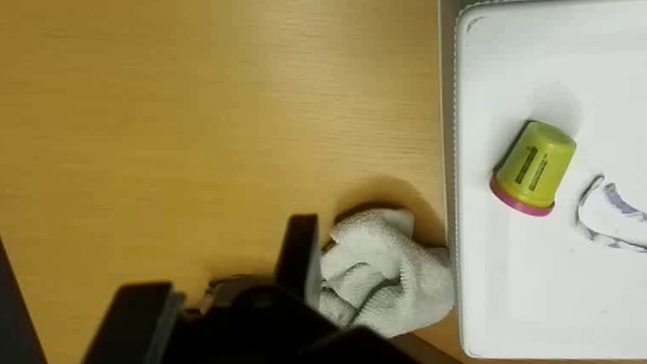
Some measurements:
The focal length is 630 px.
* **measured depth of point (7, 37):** 26.2 inches
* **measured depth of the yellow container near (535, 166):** 17.3 inches
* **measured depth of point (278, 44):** 24.6 inches
